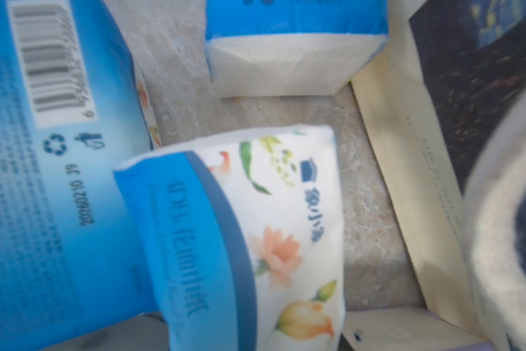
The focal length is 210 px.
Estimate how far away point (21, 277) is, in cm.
7.8
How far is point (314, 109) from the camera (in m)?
0.17
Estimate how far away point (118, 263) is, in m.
0.08
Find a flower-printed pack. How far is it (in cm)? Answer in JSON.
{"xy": [233, 202], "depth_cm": 4.9}
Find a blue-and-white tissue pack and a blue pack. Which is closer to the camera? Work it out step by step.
Blue-and-white tissue pack: at (282, 48), depth ≈ 10.3 cm
Blue pack: at (59, 116), depth ≈ 7.9 cm
Compare the depths: 7.9 < 10.3
Closer to the camera: blue pack
